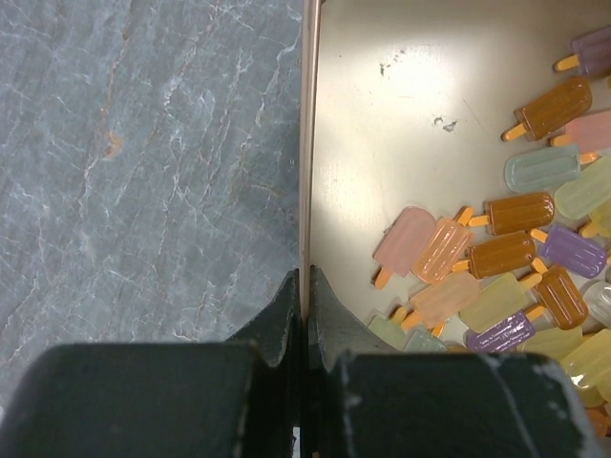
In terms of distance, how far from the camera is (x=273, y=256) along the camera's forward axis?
0.227 metres

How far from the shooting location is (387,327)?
180 mm

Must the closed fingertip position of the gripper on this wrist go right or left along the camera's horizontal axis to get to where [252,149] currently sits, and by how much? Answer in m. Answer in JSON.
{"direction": "left", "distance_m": 0.033}

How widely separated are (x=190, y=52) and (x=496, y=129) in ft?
0.586

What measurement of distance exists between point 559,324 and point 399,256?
0.260ft

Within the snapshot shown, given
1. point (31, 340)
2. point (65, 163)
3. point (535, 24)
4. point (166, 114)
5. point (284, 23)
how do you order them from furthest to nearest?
point (31, 340) → point (65, 163) → point (166, 114) → point (284, 23) → point (535, 24)

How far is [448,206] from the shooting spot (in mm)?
167

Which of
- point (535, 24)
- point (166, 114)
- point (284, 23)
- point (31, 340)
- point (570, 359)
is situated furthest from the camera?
point (31, 340)

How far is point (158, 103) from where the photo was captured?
237 millimetres

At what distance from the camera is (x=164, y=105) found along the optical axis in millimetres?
236

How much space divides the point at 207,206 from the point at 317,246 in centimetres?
9.3

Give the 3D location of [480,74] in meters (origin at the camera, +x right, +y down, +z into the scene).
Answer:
(0.071, -0.065, 0.156)

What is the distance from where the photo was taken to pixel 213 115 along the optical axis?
0.743ft

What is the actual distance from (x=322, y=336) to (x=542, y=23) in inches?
6.10

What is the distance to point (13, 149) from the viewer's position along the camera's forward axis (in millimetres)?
280

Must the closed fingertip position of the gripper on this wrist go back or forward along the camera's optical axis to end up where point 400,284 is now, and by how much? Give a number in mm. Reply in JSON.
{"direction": "forward", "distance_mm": 27}

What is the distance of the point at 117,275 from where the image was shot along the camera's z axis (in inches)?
10.46

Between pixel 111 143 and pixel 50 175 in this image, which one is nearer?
pixel 111 143

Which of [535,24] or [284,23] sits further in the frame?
[284,23]

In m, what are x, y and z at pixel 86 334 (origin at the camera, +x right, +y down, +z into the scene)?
(-0.171, 0.080, 0.283)

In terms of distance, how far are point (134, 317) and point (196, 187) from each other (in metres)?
0.108

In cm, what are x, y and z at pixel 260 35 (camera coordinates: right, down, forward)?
(-2.9, -11.0, 21.1)

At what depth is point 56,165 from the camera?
0.269 m

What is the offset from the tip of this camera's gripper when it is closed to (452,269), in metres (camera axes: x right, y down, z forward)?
(0.066, -0.001, 0.022)

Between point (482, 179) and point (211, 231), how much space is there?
0.520 ft

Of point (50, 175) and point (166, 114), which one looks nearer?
point (166, 114)

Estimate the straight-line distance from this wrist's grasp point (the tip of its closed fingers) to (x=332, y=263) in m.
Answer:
0.031
